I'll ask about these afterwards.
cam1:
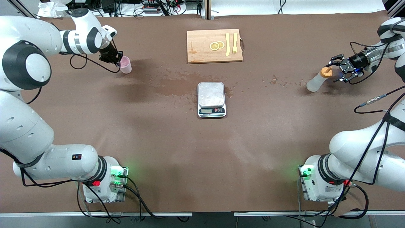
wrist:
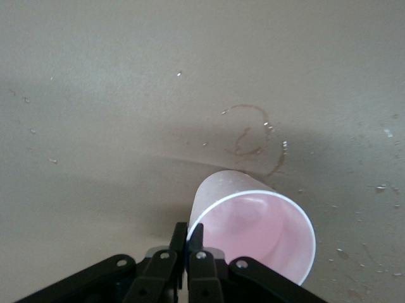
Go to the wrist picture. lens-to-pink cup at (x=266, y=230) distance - 18.8 cm
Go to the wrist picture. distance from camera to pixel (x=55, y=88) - 20.8 cm
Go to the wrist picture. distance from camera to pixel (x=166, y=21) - 20.0 cm
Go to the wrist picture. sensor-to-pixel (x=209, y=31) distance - 20.1 cm
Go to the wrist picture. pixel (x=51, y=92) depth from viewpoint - 20.9 cm
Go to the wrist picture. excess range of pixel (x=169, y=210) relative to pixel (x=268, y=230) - 4.0 cm
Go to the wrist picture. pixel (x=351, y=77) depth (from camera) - 20.8 cm
